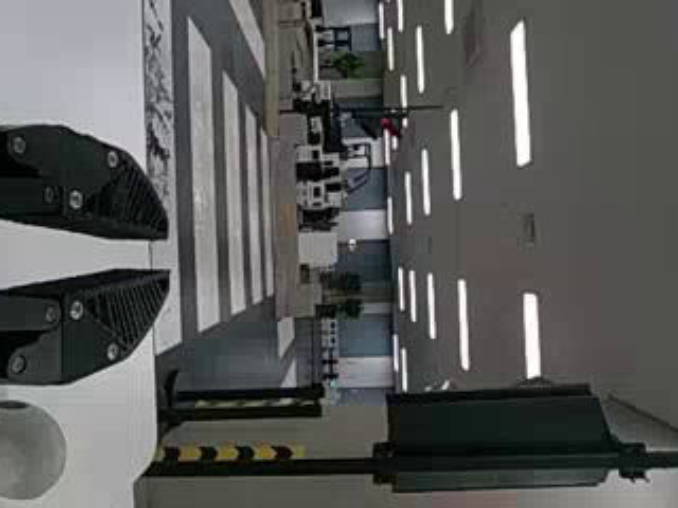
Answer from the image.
If I'm looking through this camera, how far away is the point at (594,307)?
The point at (594,307) appears at a camera distance of 318 cm.
Depth check: which is nearer the camera, the point at (47,464) or the point at (511,98)?
Weighing the point at (47,464) against the point at (511,98) for camera distance, the nearer is the point at (47,464).
How far from the point at (528,92) is the point at (636,125)?
A string stretched from the point at (636,125) to the point at (528,92) would measure 161 cm.
The point at (524,227) — depth?
The distance from the camera to the point at (524,227) is 429 cm.
depth from camera for the point at (193,128)
From the viewpoint of this photo, the point at (193,128) is 322 cm away.
Which is the far one, the point at (636,125) or the point at (528,92)?
Ranking the point at (636,125) and the point at (528,92) by depth, the farther comes out as the point at (528,92).
